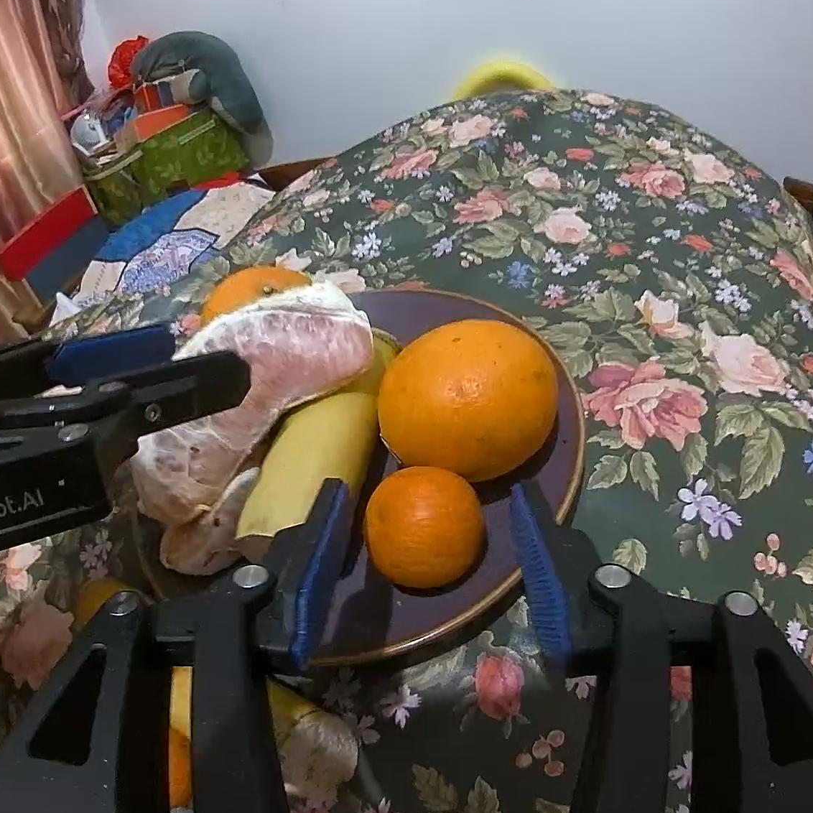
The pomelo segment sits, compared with the dark round plate near (566, 454), to the left in the photo.
Left/right direction to push the pomelo segment to the mandarin: right.
In image terms, the vertical direction the mandarin must move to reach the pomelo segment is up.
Which way the banana moves to reach the dark round plate near (566, 454), left or right in the image: right.
